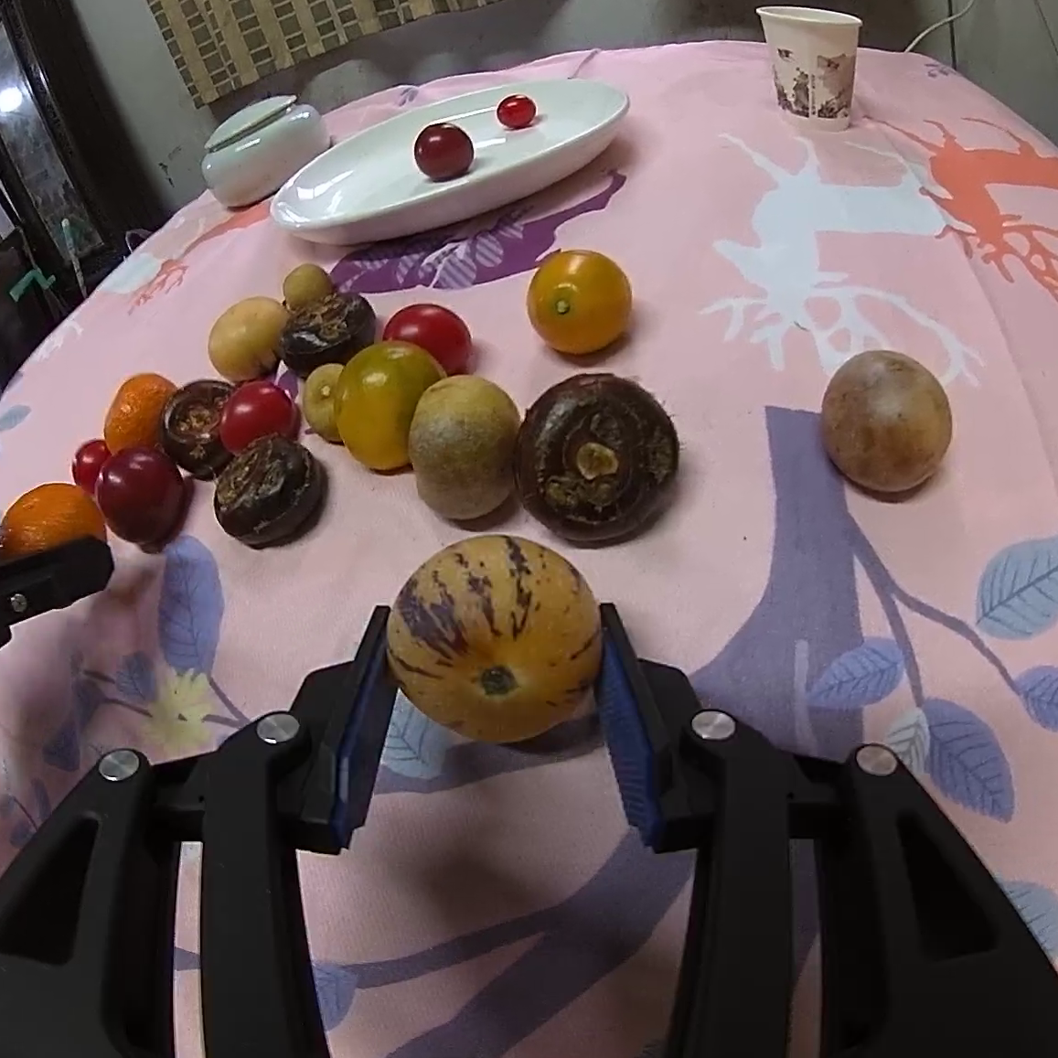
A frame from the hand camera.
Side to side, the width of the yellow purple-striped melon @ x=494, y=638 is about 3.9 cm.
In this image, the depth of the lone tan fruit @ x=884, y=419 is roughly 11.9 cm.
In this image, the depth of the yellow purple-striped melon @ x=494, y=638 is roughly 9.4 cm.
